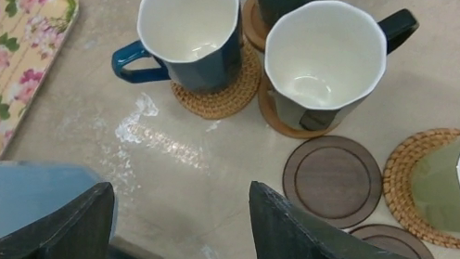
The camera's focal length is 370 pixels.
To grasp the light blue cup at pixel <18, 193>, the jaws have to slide left.
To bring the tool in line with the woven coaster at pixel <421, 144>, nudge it right.
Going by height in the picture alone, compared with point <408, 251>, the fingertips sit higher.
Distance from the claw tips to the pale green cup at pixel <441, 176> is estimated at 8.0 inches.
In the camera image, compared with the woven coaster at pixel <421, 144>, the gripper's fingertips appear lower.
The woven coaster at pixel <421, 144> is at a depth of 13.3 inches.
